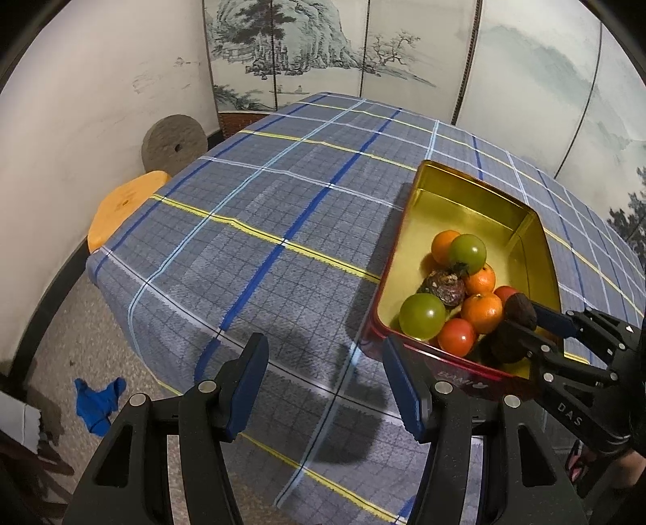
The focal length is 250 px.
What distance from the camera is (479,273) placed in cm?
19.3

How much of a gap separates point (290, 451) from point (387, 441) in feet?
0.22

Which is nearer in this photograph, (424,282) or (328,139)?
(424,282)

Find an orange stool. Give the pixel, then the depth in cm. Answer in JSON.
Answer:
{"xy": [125, 206], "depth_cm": 52.4}

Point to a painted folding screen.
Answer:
[323,49]

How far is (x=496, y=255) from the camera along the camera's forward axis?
0.24 m

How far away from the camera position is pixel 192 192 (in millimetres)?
293

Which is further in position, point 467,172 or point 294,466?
point 467,172

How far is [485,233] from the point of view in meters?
0.26

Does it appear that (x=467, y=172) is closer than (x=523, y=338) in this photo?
No

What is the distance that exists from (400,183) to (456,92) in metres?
0.74

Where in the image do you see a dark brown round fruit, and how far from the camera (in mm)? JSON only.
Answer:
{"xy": [521, 310], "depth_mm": 145}

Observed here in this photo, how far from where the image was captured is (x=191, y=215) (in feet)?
0.87

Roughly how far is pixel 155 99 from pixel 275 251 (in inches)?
59.71

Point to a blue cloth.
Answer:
(99, 404)

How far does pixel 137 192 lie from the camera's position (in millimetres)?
559

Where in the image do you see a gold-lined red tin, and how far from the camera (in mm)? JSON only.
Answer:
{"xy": [477, 190], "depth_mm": 260}

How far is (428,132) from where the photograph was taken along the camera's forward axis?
0.44 meters

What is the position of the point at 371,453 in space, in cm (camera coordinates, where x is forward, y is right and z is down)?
(13.6, 3.3, 12.4)

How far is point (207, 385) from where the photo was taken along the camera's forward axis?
0.240 ft

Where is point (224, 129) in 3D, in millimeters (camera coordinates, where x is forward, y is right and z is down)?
(1457, -708, -1028)

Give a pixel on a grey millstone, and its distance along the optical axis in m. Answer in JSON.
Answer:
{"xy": [175, 143], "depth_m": 1.141}

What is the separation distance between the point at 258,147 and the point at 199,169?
0.10 metres
